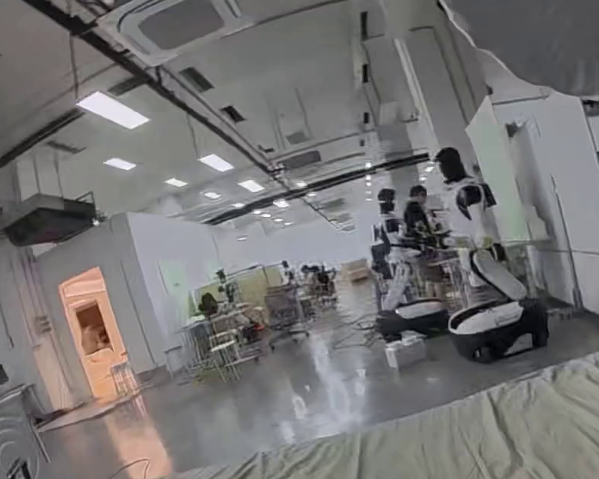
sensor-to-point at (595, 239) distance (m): 2.6
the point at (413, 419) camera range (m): 1.1
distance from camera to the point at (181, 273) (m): 8.0
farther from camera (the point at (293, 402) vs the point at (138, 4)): point at (293, 402)
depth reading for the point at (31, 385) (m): 6.6
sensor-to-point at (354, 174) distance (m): 7.9
